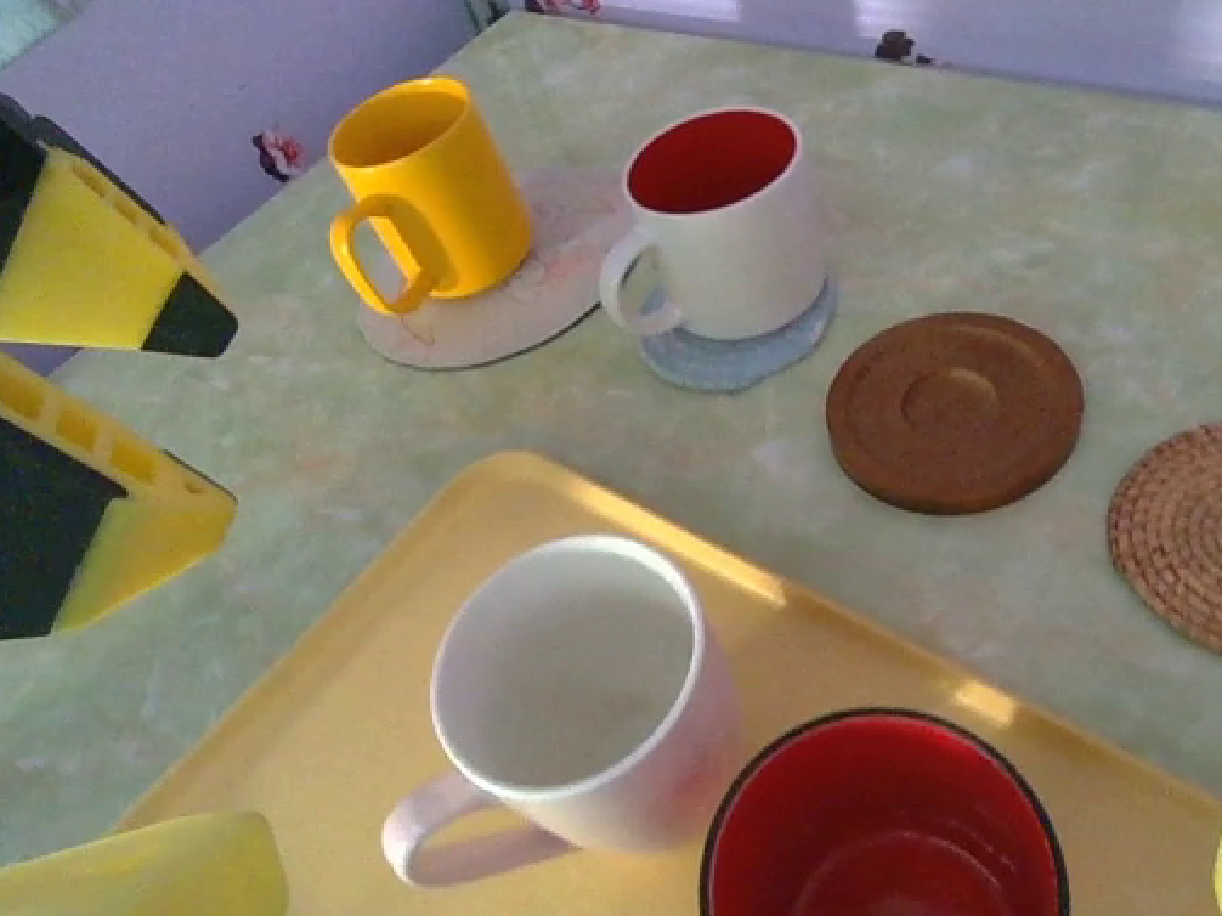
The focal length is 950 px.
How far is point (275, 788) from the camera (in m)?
0.378
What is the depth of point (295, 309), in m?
0.590
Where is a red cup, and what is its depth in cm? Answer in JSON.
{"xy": [883, 888], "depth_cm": 29.9}
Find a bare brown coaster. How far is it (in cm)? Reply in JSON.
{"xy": [955, 406], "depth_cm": 41.7}
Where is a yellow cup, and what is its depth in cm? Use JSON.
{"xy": [428, 193], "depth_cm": 48.6}
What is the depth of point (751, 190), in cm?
47.1
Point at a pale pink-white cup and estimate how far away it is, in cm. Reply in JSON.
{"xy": [574, 696], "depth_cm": 32.9}
